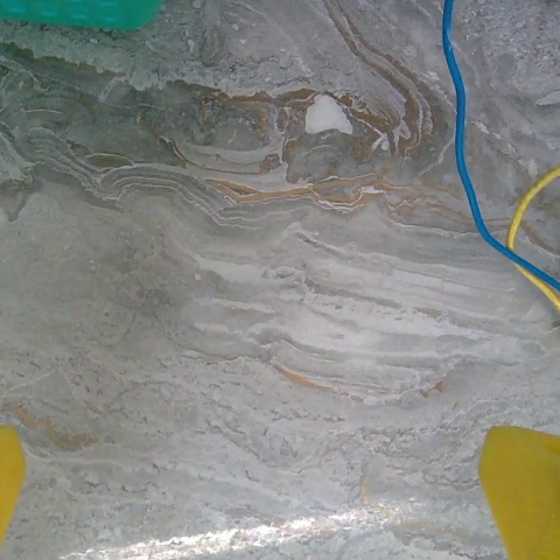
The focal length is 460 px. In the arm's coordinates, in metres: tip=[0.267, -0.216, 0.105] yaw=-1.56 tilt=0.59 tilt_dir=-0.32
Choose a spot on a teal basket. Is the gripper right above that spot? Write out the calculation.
Teal basket: at (68, 16)
Where the gripper would land: (201, 395)
Offset right in the image ~ -0.053 m
Offset up in the image ~ 0.141 m
Image right, in the arm's axes = (cos(yaw), sin(yaw)) = (cos(-1.56), sin(-1.56)) = (0.011, -1.000)
Image up, in the arm's axes = (-sin(yaw), cos(yaw)) = (1.000, 0.011)
Move = offset right * image right + offset up * image up = -0.053 * (0.011, -1.000) + 0.141 * (1.000, 0.011) = (0.140, 0.055) m
Target = tip + move = (0.267, -0.216) + (0.140, 0.055) = (0.407, -0.161) m
Distance to move = sqrt(0.140**2 + 0.055**2) = 0.150 m
Lined up (within 0.02 m)? 0.150 >= 0.02, so no
